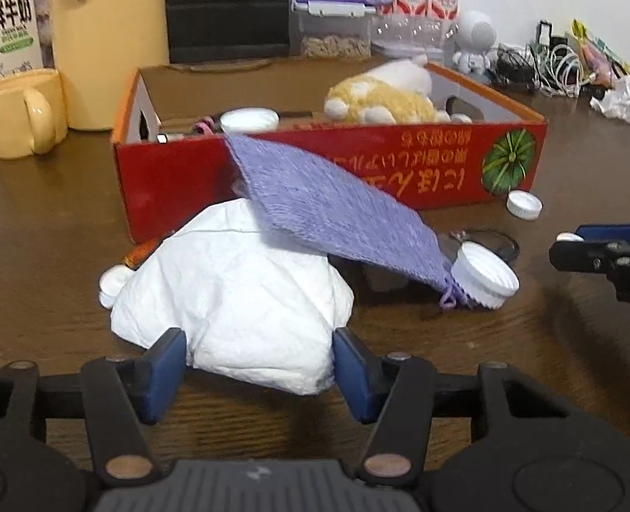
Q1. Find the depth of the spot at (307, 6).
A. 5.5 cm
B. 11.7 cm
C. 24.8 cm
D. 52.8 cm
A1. D.

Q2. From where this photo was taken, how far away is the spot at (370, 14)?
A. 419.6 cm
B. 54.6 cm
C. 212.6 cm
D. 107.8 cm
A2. B.

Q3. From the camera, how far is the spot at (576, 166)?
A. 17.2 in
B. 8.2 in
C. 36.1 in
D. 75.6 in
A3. A.

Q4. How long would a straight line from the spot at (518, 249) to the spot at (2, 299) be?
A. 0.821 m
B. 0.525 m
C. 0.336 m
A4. C.

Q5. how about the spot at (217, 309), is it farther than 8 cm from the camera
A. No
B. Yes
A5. B.

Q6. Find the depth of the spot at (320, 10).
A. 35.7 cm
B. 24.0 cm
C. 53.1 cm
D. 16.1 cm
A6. C.

